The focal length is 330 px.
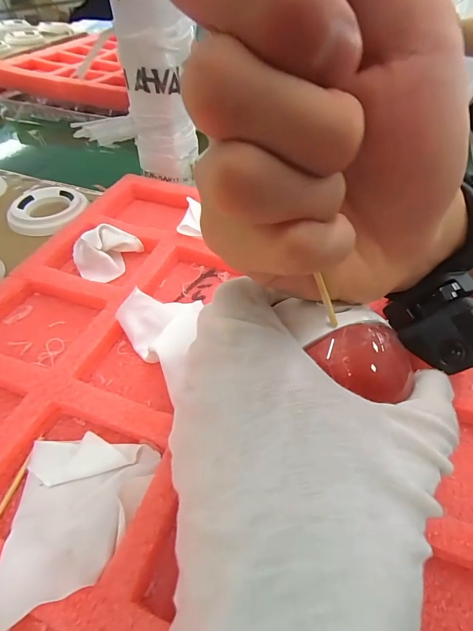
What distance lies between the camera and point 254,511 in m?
0.084

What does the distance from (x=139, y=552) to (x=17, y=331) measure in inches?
6.20

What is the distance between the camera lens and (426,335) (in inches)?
5.87

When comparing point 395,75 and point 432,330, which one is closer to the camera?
point 395,75

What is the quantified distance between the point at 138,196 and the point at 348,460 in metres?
0.302

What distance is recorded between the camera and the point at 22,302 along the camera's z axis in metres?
0.232

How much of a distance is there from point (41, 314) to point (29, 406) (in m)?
0.080

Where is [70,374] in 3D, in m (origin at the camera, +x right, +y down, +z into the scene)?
(-0.089, 0.032, 0.180)

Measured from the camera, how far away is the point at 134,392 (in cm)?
18.9

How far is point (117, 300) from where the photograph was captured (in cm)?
21.6

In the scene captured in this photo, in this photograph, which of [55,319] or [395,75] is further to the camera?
[55,319]

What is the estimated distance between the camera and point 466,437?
17.4 centimetres

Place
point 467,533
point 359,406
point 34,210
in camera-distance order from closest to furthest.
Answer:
point 359,406
point 467,533
point 34,210

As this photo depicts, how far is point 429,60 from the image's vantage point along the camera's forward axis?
0.275 ft

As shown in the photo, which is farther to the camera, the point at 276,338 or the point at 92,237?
the point at 92,237

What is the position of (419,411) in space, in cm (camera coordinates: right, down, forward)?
(6.5, 3.4, 11.6)

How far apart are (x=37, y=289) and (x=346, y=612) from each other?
0.247 m

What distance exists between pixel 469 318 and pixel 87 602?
0.183 metres

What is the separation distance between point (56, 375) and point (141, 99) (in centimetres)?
24.2

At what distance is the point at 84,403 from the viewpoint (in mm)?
169

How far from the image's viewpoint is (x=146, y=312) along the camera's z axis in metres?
0.209

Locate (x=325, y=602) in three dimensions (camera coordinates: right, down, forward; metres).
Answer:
(0.020, 0.064, 0.073)

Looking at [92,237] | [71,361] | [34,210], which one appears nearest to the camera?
[71,361]
